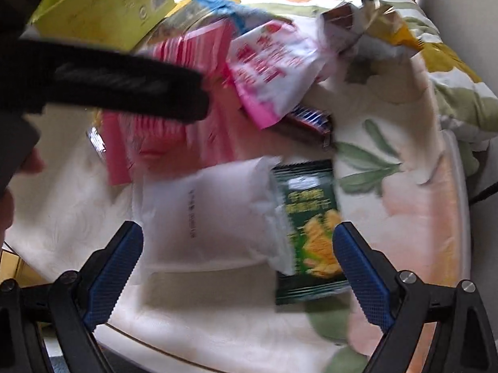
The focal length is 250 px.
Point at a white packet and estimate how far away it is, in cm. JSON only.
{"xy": [203, 216], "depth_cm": 14.1}
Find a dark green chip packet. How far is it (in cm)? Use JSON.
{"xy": [311, 232], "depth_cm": 14.8}
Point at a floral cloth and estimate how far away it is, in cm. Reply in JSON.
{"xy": [408, 204], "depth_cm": 15.3}
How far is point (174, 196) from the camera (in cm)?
15.0
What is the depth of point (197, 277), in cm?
15.1
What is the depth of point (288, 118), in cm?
18.6
